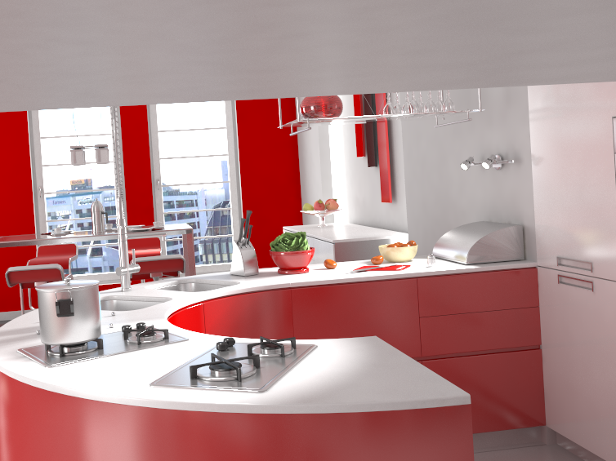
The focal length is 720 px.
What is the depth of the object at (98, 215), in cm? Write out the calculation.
Opposite edges: (98, 199), (100, 234)
True span ~ 30.0 cm
Apparent span = sqrt((100 - 98)**2 + (234 - 199)**2) = 35 px
Distance from the camera = focal length * true span / apparent span = 720 * 30.0 / 35 = 617.1 cm
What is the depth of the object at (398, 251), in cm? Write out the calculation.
Opposite edges: (379, 250), (417, 248)
True span ~ 20.5 cm
Apparent span = sqrt((417 - 379)**2 + (250 - 248)**2) = 38 px
Distance from the camera = focal length * true span / apparent span = 720 * 20.5 / 38 = 388.4 cm
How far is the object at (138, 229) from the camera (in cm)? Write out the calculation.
Opposite edges: (126, 229), (152, 227)
True span ~ 21.2 cm
Apparent span = sqrt((152 - 126)**2 + (229 - 227)**2) = 26 px
Distance from the camera = focal length * true span / apparent span = 720 * 21.2 / 26 = 587.1 cm
